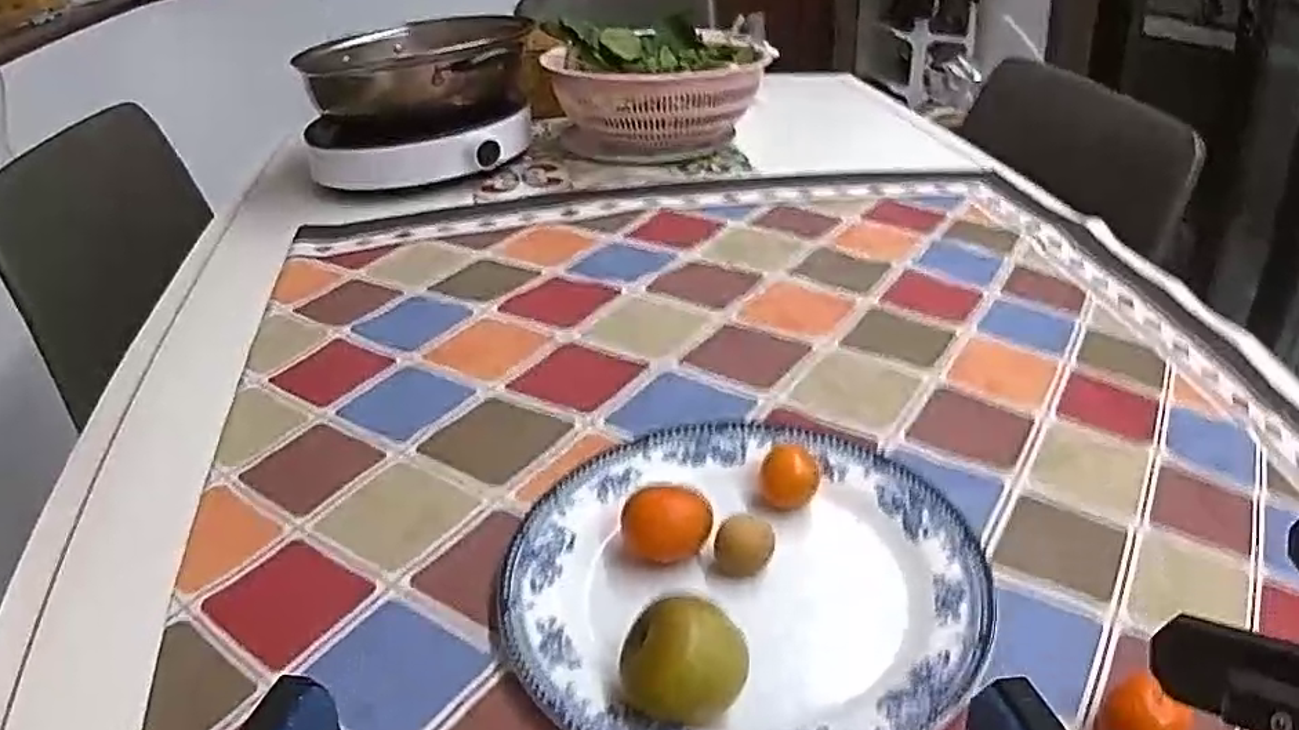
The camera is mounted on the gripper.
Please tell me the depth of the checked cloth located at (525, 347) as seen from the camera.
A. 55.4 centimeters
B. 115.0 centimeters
A. 55.4 centimeters
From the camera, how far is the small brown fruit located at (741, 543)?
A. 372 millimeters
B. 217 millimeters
A. 372 millimeters
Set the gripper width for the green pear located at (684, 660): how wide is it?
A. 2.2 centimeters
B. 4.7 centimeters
B. 4.7 centimeters
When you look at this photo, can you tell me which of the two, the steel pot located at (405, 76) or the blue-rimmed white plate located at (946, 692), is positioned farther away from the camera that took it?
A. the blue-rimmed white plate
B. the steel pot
B. the steel pot
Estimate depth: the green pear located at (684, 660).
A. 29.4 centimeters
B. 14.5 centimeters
A. 29.4 centimeters
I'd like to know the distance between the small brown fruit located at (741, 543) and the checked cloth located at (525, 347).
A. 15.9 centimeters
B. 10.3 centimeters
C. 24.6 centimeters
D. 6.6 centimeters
C. 24.6 centimeters
